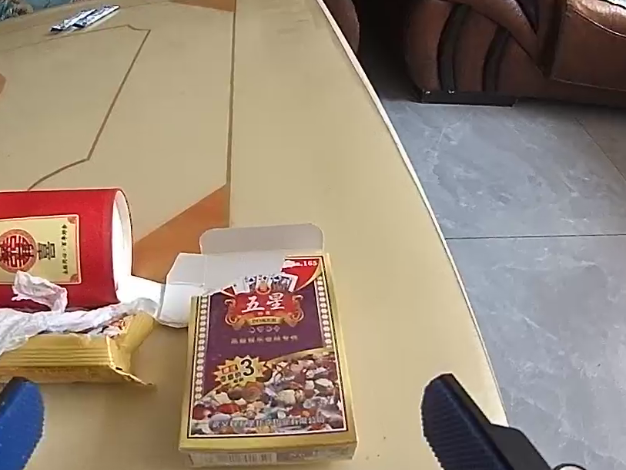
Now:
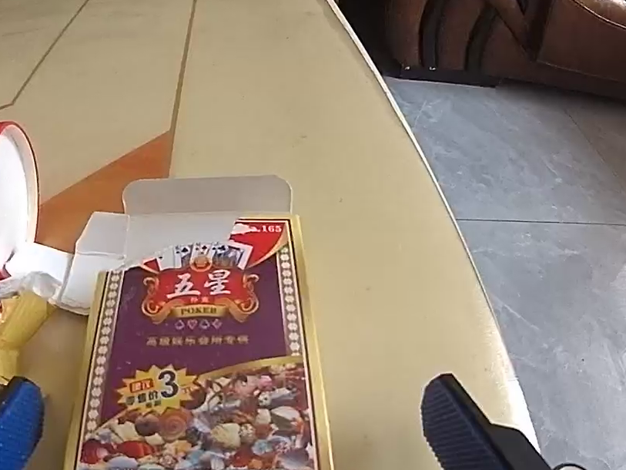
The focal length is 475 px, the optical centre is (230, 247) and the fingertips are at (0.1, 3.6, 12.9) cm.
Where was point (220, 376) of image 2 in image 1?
[281, 361]
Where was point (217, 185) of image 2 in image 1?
[268, 231]
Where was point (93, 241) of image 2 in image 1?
[179, 274]
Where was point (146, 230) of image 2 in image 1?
[218, 265]
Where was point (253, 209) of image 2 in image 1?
[296, 248]
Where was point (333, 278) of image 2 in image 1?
[355, 297]
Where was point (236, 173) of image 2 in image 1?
[281, 222]
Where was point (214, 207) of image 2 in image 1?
[266, 247]
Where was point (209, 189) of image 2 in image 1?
[262, 234]
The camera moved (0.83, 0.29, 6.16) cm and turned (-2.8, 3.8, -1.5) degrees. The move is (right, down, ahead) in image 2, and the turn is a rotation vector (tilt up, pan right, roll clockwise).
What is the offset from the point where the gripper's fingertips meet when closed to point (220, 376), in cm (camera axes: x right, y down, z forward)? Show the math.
Match in image 1: (281, 361)
Lens distortion: small
Without the rotation = (281, 361) rotated by (2.8, -3.8, 1.5) degrees = (246, 337)
Shift in y = 337 - 376 = -39 px
Pixels from centre = 337 - 247 = 90 px
Depth = (focal length * move down - pixels from centre * move ahead) / shift = (475 * 0.29 - 90 * 6.16) / (-39) = (137.75 - 554.4) / (-39) = -416.65 / (-39) = 10.7 cm
Right of the camera = (x - centre x) * depth / focal length = (220 - 230) * 10.7 / 475 = -0.2 cm
Down from the camera = (y - centre y) * depth / focal length = (376 - 247) * 10.7 / 475 = 2.9 cm
From the fingertips = (right, down, depth) - fingertips = (-0.2, 2.9, 10.7) - (0.1, 3.6, 12.9) = (-0.3, -0.7, -2.2) cm
Is that point where the fingertips would close? maybe
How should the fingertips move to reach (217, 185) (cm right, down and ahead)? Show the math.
Match in image 1: (268, 231)
Lens distortion: small
Without the rotation = (268, 231) rotated by (2.8, -3.8, 1.5) degrees = (237, 208)
Shift in y = 208 - 185 = 23 px
Pixels from centre = 208 - 247 = -39 px
Depth = (focal length * move down - pixels from centre * move ahead) / shift = (475 * 0.29 - (-39) * 6.16) / 23 = (137.75 - (-240.24)) / 23 = 377.99 / 23 = 16.4 cm
Right of the camera = (x - centre x) * depth / focal length = (217 - 230) * 16.4 / 475 = -0.4 cm
Down from the camera = (y - centre y) * depth / focal length = (185 - 247) * 16.4 / 475 = -2.1 cm
From the fingertips = (right, down, depth) - fingertips = (-0.4, -2.1, 16.4) - (0.1, 3.6, 12.9) = (-0.5, -5.7, 3.5) cm
Is that point where the fingertips would close? no
